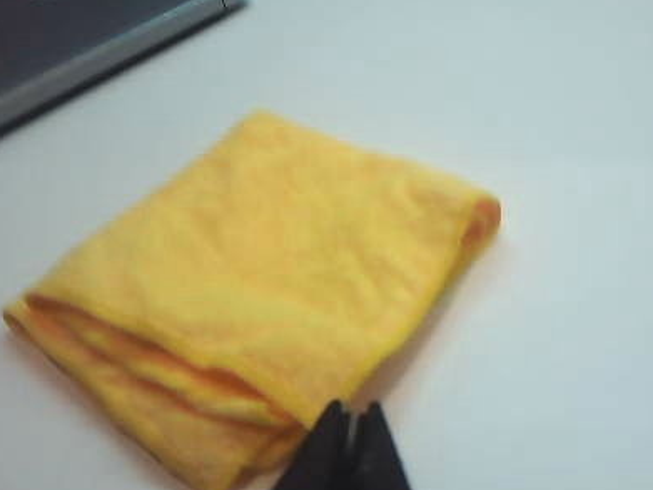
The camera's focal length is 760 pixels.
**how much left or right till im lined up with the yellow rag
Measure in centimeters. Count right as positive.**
-6.3

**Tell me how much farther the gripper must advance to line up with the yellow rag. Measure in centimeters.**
14.2

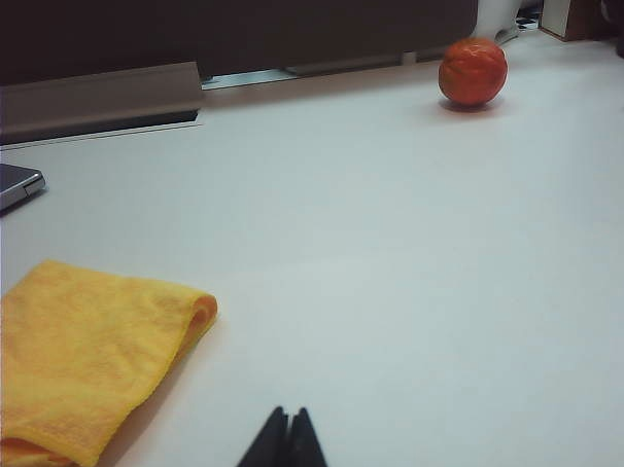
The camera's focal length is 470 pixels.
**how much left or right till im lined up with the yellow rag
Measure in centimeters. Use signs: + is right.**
-14.0

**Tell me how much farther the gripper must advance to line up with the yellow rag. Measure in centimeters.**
14.7

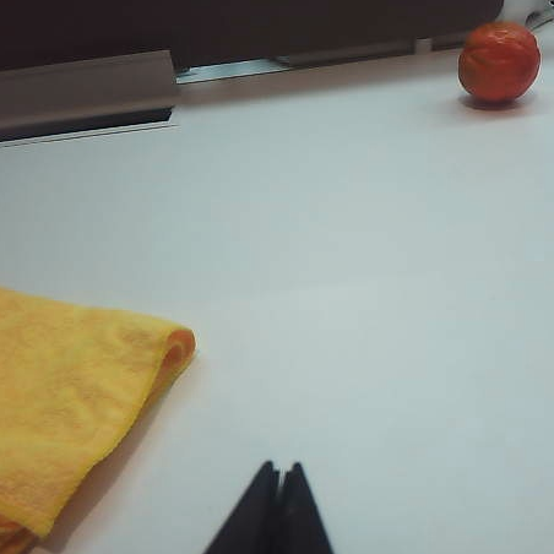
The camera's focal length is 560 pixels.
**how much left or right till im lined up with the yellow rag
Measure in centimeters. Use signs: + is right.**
-14.0

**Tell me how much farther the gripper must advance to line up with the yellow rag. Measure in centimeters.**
14.7

